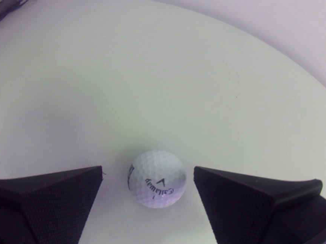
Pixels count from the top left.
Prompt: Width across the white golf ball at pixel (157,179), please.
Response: 3.8cm

